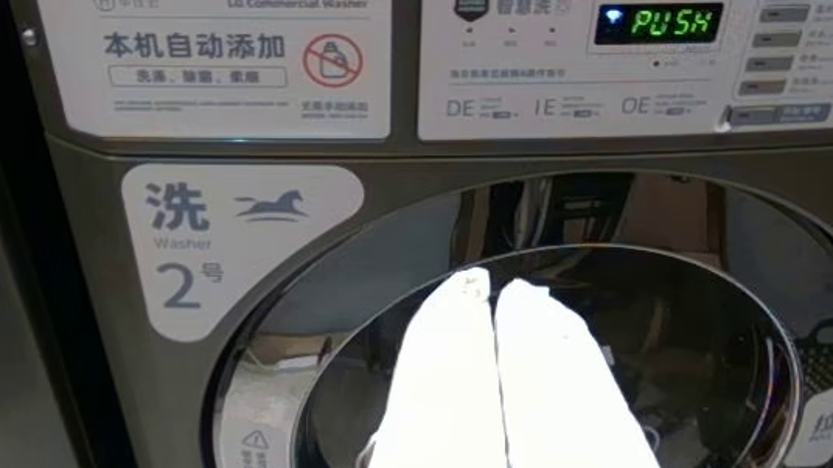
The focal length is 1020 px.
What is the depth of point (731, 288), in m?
0.732
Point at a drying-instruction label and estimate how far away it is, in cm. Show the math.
Pixel: (207, 53)
Endpoints: (48, 47), (391, 56)
Size in pixels = √((391 − 48)² + (56 − 47)²) = 343 px
Real size ≈ 18.9 cm
Distance = focal length × real size / size in pixels = 1020 × 18.9 / 343 = 56.2 cm
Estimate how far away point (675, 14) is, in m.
0.557
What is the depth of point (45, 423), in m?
0.824
